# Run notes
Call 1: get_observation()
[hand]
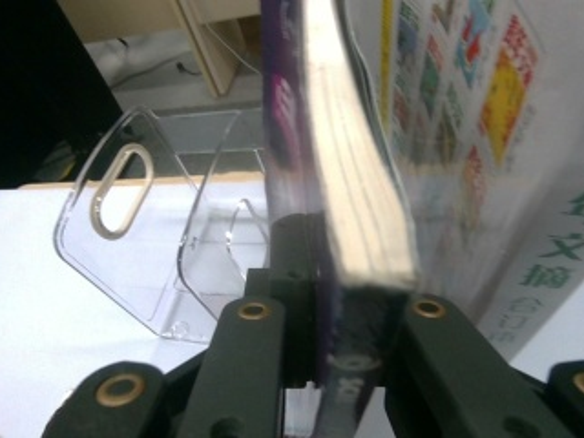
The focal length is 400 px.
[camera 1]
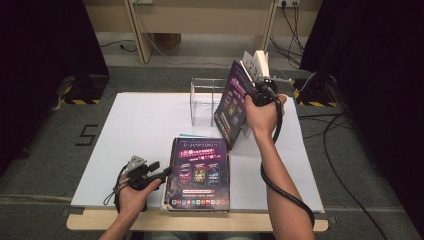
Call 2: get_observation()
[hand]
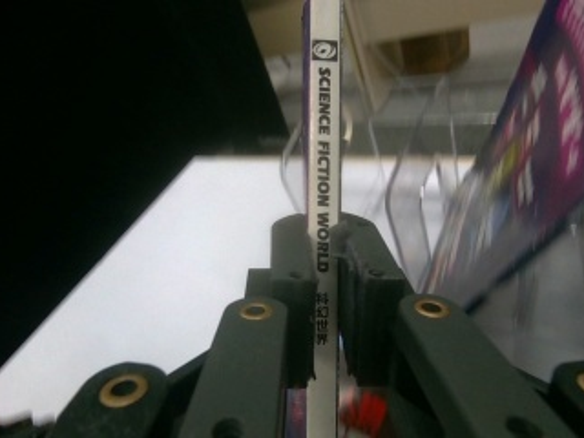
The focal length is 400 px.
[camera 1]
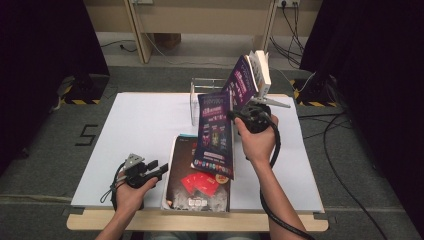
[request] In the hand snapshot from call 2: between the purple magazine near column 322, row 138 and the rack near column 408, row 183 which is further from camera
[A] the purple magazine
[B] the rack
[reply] B
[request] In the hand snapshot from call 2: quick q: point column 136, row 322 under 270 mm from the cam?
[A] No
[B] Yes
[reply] A
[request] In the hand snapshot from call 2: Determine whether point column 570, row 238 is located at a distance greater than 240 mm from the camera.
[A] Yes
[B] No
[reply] A
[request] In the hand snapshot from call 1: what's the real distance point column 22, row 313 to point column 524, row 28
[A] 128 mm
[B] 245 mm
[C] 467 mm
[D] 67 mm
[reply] C
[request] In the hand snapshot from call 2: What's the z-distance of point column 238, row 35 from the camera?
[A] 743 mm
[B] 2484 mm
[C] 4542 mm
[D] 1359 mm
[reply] D
